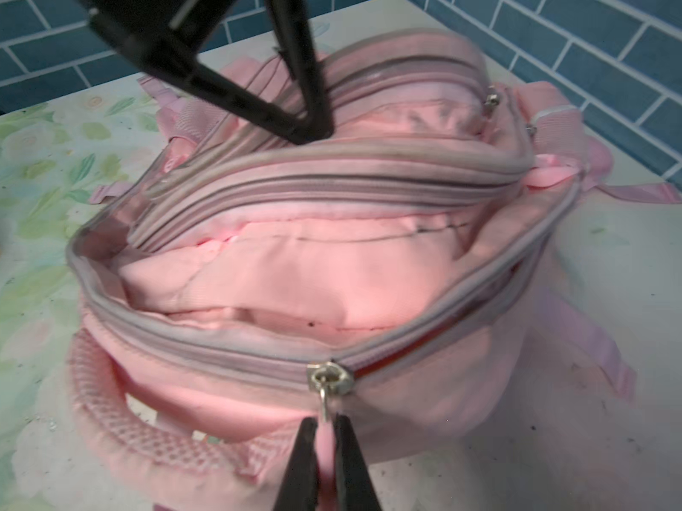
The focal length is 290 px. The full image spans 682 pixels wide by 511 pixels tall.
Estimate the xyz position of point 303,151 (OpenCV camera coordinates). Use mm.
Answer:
(-16, -40, 121)

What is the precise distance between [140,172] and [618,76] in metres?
0.592

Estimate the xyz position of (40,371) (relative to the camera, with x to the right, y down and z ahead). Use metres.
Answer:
(-0.258, 0.093, 0.225)

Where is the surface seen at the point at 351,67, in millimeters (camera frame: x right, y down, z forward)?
(4, -81, 136)

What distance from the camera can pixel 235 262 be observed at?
0.117 meters

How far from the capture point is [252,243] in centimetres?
12.4

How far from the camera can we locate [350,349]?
0.084 m

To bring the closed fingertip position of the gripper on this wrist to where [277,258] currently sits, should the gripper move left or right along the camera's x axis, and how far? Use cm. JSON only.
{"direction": "left", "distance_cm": 1.9}

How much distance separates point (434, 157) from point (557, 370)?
226 mm

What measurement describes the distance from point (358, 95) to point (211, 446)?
146 mm

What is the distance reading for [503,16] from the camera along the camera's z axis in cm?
46.9

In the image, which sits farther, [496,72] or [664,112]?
[496,72]

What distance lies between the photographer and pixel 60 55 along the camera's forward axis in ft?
1.396

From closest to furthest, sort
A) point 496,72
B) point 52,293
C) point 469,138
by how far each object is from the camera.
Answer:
point 469,138 → point 52,293 → point 496,72

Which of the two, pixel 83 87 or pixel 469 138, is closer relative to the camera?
pixel 469 138

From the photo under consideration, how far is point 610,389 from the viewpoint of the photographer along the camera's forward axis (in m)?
0.240

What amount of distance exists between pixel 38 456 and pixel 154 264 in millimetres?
208

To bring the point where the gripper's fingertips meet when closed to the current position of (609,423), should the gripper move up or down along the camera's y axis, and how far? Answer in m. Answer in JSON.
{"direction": "down", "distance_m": 0.066}

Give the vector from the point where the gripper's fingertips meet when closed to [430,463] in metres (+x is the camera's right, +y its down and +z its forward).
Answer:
(0.071, 0.088, 0.116)

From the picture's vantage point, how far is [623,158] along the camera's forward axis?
0.366m

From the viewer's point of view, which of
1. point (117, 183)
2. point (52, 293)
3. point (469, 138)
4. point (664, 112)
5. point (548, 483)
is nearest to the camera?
point (469, 138)

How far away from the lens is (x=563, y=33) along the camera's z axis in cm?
41.3

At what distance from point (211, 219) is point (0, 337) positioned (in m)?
0.280

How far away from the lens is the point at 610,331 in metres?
0.265

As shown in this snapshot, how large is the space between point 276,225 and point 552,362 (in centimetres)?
25.6

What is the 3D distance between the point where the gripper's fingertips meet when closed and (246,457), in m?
0.023

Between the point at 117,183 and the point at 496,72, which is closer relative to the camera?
the point at 117,183
